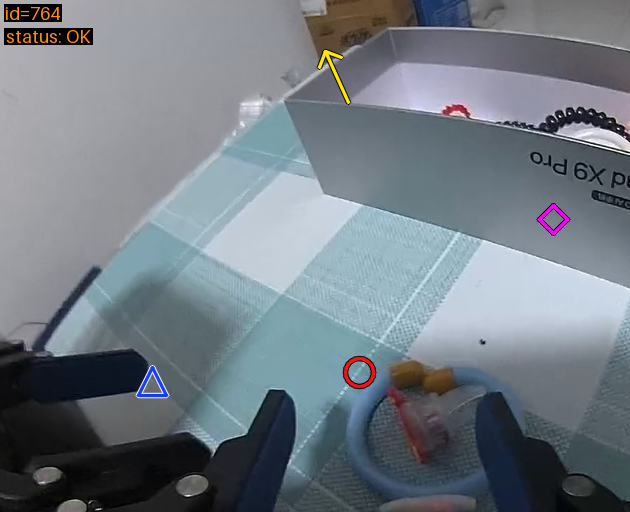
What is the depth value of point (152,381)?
19.9 centimeters
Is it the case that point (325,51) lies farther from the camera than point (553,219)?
yes
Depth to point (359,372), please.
16.2 centimeters
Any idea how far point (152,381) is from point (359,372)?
10.8 centimeters
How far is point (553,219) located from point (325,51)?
112.9 centimeters
